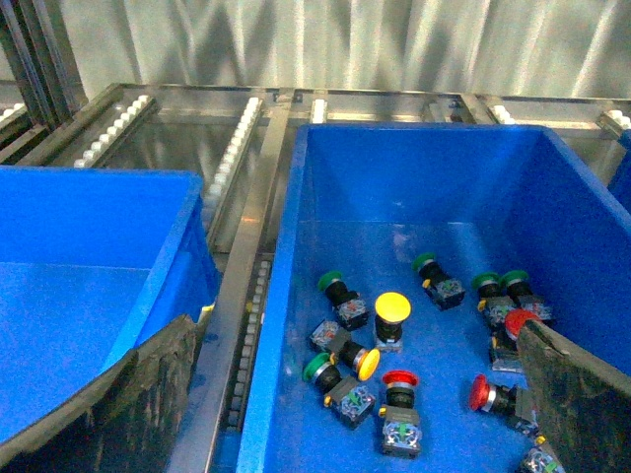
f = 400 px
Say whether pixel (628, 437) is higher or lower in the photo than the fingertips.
Lower
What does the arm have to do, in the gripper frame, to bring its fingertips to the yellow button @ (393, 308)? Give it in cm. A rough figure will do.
8 centimetres to the right; 23 centimetres down; 28 centimetres forward
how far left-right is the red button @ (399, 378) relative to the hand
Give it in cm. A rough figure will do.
8 centimetres to the right
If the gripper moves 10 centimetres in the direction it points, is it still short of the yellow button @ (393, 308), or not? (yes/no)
Yes
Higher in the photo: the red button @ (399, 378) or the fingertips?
The fingertips
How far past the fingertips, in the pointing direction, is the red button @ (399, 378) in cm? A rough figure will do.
Around 21 centimetres
